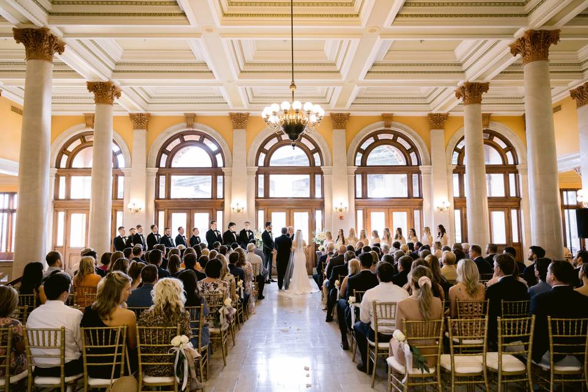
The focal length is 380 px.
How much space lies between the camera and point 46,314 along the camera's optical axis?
11.1 feet

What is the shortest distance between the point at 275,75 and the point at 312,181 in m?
5.06

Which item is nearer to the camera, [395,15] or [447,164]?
[395,15]

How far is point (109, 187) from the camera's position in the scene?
1096 cm

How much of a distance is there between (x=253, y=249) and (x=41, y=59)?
6.33m

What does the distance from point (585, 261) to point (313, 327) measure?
4813mm

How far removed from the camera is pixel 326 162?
14906mm

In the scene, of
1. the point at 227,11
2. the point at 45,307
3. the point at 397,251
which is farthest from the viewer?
the point at 227,11

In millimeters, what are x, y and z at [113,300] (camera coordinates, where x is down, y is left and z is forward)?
(924, 1596, 3340)

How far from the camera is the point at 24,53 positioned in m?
10.7

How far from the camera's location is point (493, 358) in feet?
12.3

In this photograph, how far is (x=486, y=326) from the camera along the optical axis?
11.7 feet

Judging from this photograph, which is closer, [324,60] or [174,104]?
[324,60]

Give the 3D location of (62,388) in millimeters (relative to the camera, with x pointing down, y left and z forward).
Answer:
(1712, 2067, 3365)

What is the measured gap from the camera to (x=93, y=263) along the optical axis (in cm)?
542

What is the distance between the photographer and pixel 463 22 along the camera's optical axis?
27.4 ft

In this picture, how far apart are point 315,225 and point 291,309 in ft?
22.4

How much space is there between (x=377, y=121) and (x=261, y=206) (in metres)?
5.76

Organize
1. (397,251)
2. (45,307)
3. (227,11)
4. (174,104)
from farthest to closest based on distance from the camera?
(174,104), (227,11), (397,251), (45,307)

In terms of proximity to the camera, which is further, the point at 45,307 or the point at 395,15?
the point at 395,15

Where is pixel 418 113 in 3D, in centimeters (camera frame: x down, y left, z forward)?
(-325, -489, 1488)

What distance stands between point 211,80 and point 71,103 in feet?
21.5

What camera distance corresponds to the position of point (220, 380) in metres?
4.57
